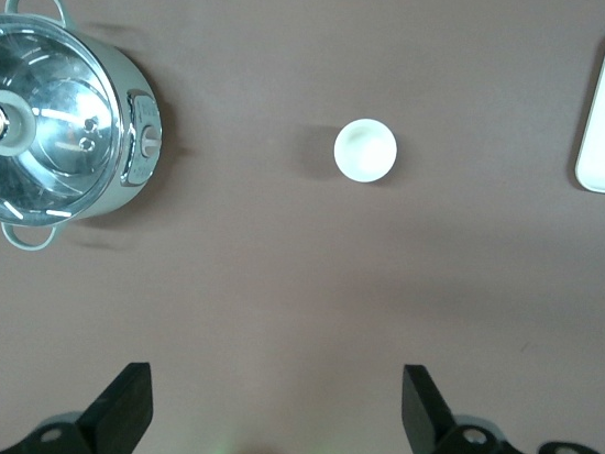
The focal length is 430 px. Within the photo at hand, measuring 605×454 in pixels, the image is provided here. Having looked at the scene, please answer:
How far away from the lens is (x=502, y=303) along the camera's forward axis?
0.64 m

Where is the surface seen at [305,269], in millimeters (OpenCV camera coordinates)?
(4, 65, 648)

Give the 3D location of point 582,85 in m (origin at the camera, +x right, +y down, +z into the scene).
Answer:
(0.387, -0.196, 0.582)

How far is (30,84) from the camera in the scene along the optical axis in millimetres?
548

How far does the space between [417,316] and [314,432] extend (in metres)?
0.26

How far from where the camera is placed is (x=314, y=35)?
588 mm

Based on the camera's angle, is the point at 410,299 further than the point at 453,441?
Yes

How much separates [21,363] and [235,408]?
1.189 feet

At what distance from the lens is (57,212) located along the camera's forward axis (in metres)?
0.54

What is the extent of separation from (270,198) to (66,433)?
21.02 inches

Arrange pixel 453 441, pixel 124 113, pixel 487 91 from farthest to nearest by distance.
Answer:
pixel 487 91, pixel 124 113, pixel 453 441

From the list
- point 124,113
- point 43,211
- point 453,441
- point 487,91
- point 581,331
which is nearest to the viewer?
point 453,441

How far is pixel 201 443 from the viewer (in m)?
0.71

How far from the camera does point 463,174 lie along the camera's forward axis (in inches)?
24.08

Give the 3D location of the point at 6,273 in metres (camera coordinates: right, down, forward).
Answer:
(-0.471, 0.073, 0.672)

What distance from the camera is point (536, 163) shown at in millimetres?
603

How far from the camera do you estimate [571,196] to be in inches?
23.97

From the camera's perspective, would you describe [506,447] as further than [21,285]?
No

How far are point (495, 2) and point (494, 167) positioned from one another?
222mm

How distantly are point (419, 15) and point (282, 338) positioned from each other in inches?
20.03

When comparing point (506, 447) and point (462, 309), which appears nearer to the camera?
point (506, 447)

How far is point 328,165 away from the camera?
61.9 cm

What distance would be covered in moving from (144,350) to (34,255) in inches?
8.94
